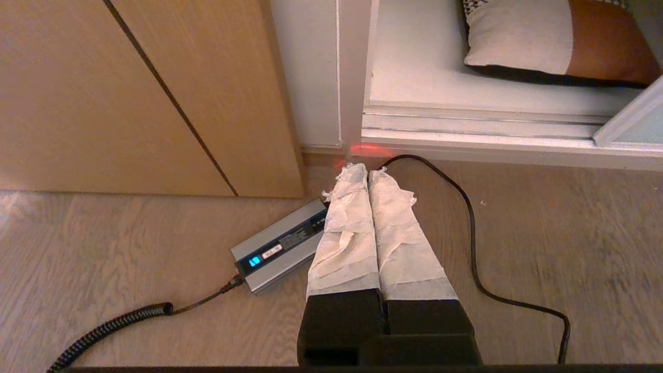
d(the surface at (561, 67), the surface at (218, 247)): 859mm
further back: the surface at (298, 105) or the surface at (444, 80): the surface at (444, 80)
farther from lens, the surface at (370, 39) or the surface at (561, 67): the surface at (561, 67)
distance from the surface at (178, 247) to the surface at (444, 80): 748mm
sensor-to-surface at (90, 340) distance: 652mm
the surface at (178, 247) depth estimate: 752mm
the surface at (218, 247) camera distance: 750mm
